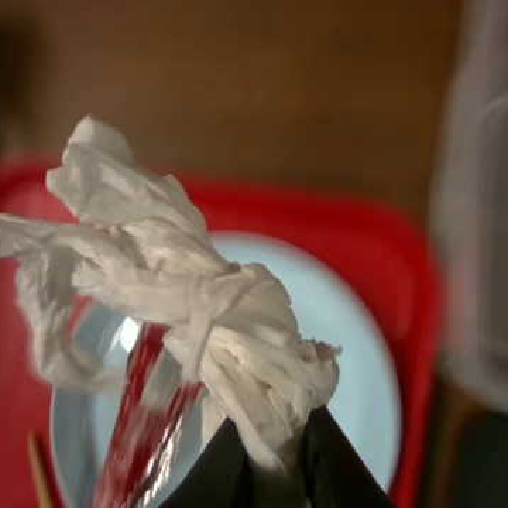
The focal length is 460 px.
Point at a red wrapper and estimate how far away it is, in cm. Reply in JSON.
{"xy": [160, 395], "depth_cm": 23.7}
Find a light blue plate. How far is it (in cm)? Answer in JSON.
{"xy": [335, 319], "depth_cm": 24.2}
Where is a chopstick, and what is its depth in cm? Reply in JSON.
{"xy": [40, 480], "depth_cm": 26.1}
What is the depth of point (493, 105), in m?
0.26
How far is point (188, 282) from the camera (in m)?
0.10
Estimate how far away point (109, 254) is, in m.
0.10
